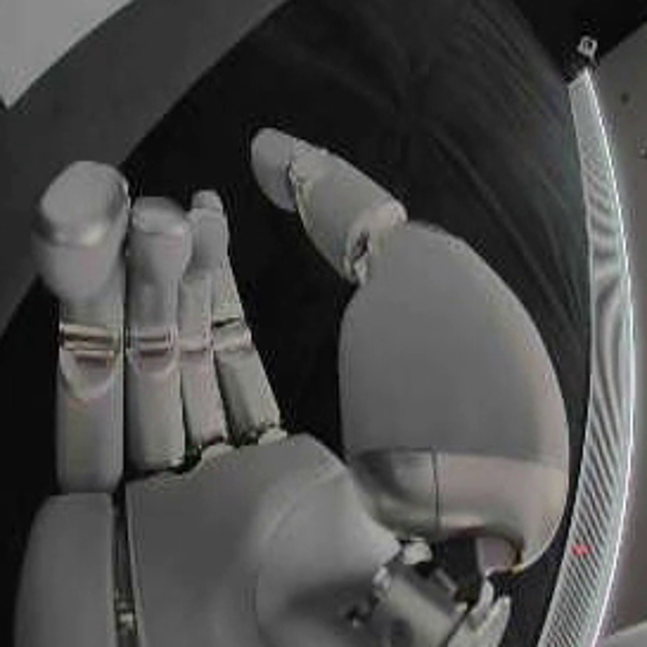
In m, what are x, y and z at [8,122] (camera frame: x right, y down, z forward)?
(-0.175, -0.083, 0.106)

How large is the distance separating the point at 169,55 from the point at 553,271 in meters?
1.519

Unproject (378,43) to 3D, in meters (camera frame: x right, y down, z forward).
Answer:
(0.210, -0.762, 0.924)

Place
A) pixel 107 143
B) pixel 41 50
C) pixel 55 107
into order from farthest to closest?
1. pixel 107 143
2. pixel 55 107
3. pixel 41 50

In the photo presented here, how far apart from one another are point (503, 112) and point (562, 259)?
604mm

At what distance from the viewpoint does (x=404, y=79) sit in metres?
0.954

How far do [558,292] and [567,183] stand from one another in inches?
22.72

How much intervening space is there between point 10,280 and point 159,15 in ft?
0.724

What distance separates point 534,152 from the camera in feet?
4.125

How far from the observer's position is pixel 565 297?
1.237 metres

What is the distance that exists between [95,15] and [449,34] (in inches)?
57.23

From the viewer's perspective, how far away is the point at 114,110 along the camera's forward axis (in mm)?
199

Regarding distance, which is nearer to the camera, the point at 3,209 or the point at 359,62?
the point at 3,209

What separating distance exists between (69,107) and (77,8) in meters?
0.067

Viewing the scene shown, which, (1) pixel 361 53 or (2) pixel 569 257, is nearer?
(1) pixel 361 53

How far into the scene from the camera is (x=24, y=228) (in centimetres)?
17.4

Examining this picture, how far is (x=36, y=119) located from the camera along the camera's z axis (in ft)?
0.414

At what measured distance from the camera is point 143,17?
0.155m

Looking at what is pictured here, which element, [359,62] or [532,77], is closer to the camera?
[359,62]

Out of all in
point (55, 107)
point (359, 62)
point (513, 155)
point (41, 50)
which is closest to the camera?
point (41, 50)

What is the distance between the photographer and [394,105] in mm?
922

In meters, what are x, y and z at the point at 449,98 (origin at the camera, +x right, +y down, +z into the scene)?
(0.496, -0.658, 1.038)

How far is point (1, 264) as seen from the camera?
167 millimetres
